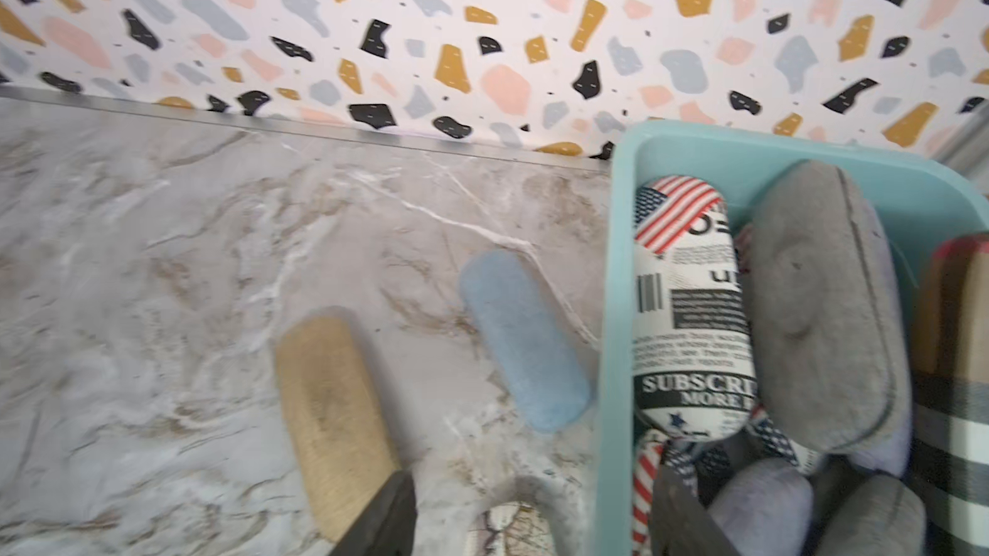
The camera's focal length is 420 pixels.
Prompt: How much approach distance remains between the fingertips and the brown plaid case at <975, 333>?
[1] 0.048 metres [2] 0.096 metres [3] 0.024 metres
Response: 2

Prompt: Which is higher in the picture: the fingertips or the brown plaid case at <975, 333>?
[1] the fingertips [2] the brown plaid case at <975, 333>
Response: 2

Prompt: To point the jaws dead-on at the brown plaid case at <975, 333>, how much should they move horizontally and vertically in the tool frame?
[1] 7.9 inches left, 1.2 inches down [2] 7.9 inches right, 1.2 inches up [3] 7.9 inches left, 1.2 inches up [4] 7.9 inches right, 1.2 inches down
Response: 4

